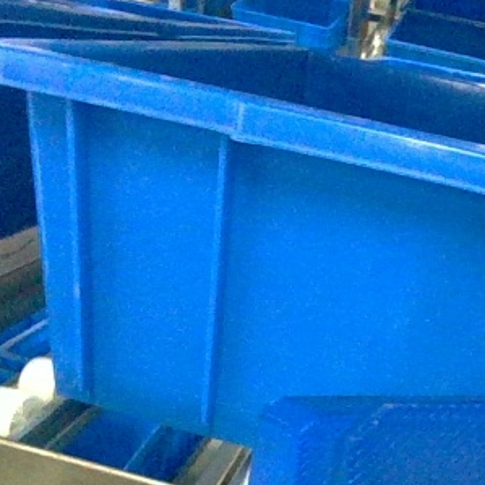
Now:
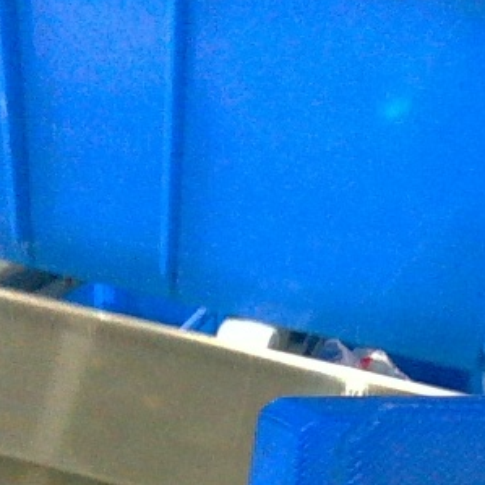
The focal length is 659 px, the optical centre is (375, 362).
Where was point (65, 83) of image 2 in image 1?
[128, 273]
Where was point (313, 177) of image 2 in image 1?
[331, 354]
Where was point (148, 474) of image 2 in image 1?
out of view
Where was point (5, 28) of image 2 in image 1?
[82, 234]
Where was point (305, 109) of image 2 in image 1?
[326, 304]
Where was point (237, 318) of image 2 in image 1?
hidden
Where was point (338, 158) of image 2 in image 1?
[352, 341]
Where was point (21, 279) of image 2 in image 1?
[82, 409]
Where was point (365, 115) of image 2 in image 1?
[375, 312]
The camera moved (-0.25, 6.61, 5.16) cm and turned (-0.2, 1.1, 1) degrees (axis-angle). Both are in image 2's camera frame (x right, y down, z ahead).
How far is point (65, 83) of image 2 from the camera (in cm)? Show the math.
Match in image 1: (128, 273)
Lens distortion: small
Without the rotation = (128, 273) rotated by (0.2, -1.1, -1) degrees = (112, 274)
Shift in y = 274 − 83 = 191 px
Pixels from centre = 274 − 362 = -88 px
Depth = (focal length × move down − pixels from centre × move ahead) ÷ shift = (659 × 6.61 − (-88) × 5.16) ÷ 191 = (4355.99 − (-454.08)) ÷ 191 = 4810.07 ÷ 191 = 25.2 cm
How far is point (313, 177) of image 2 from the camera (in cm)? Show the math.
Match in image 1: (331, 354)
Lens distortion: small
Without the rotation = (331, 354) rotated by (0.2, -1.1, -1) degrees = (318, 353)
Shift in y = 353 − 177 = 176 px
Pixels from centre = 353 − 362 = -9 px
Depth = (focal length × move down − pixels from centre × move ahead) ÷ shift = (659 × 6.61 − (-9) × 5.16) ÷ 176 = (4355.99 − (-46.44)) ÷ 176 = 4402.43 ÷ 176 = 25.0 cm
